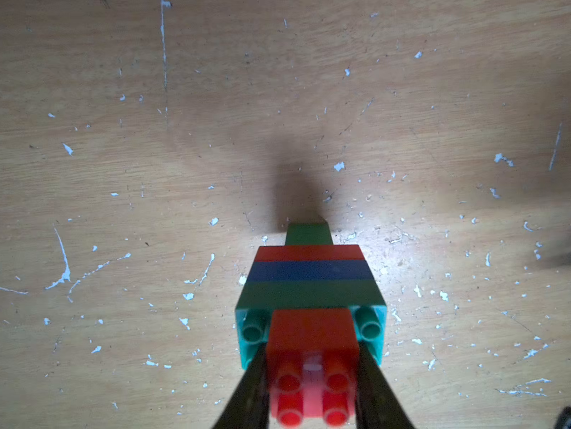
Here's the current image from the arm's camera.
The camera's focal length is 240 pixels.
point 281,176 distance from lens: 176 mm
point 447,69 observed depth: 148 mm
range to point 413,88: 153 mm
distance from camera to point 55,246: 202 mm
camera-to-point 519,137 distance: 158 mm
